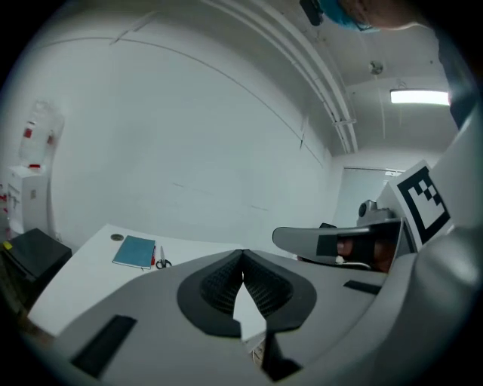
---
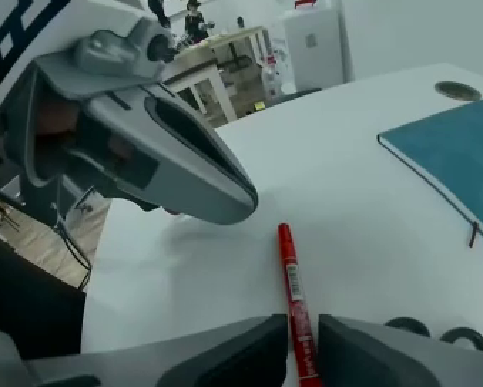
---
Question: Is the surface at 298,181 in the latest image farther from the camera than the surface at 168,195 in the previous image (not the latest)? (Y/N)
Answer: N

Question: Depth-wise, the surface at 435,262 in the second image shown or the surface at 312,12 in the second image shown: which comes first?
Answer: The surface at 435,262 in the second image shown

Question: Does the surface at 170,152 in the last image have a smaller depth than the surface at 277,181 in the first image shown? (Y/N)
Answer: Y

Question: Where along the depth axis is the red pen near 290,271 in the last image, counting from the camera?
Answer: 11.7 centimetres

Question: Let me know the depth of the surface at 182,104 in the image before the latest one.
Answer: 67.6 centimetres

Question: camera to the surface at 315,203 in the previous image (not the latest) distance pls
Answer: 190.6 centimetres

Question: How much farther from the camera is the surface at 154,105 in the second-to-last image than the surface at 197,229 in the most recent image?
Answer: 38.6 centimetres

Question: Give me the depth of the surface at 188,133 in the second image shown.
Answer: 15.4 centimetres

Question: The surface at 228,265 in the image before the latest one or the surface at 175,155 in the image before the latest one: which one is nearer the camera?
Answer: The surface at 228,265 in the image before the latest one

